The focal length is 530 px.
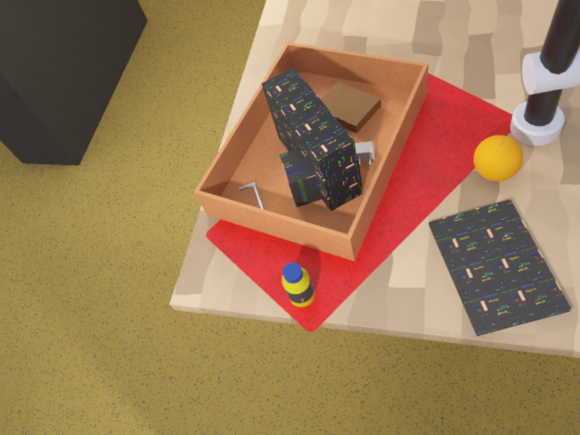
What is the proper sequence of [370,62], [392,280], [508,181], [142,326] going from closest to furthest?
[392,280]
[508,181]
[370,62]
[142,326]

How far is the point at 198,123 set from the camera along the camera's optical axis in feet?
6.876

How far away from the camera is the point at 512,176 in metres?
0.902

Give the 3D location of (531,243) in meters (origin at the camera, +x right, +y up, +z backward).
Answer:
(0.381, -0.041, -0.852)

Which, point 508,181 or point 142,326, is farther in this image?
point 142,326

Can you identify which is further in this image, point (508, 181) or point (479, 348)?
point (479, 348)

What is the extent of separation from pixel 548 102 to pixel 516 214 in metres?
0.192

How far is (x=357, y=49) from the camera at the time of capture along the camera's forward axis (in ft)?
3.857

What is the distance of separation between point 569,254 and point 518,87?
0.361 metres

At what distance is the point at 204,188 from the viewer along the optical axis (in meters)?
0.968

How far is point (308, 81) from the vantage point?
1.148m

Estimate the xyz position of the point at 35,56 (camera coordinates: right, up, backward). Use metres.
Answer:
(-0.882, 0.557, -1.834)

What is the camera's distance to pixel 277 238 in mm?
957

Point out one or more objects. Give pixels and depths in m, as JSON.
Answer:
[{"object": "charger", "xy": [365, 152], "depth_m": 0.985}, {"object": "box", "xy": [315, 137], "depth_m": 0.861}, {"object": "book", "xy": [497, 268], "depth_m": 0.841}, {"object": "bottle", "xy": [298, 285], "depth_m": 0.821}]

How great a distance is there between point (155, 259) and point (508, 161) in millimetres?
1244

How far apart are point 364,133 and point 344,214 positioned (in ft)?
0.618

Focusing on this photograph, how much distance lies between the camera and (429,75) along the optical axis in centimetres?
109.4

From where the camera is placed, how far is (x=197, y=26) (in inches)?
95.61
